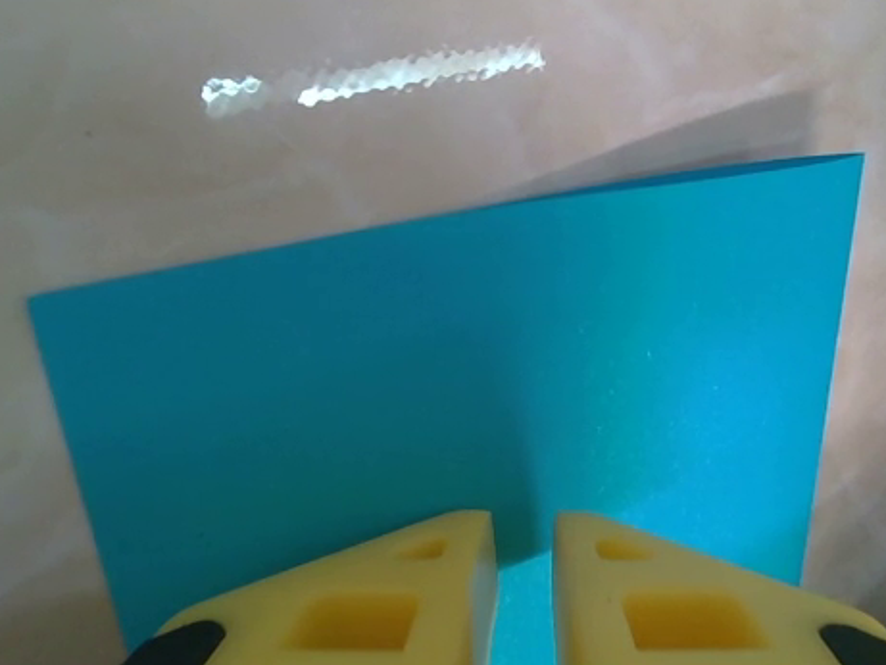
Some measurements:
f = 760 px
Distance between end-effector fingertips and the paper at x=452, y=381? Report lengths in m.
0.025
